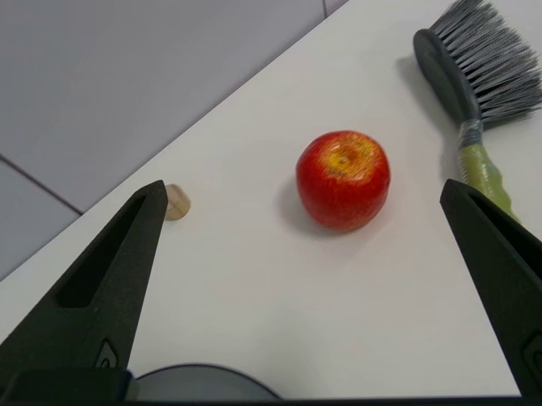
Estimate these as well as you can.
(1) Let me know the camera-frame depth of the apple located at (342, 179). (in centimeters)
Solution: 27.8cm
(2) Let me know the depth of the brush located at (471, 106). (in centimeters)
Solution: 31.8cm
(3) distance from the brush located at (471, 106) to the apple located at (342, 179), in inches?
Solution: 5.6in
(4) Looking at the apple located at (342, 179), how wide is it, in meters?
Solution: 0.074m
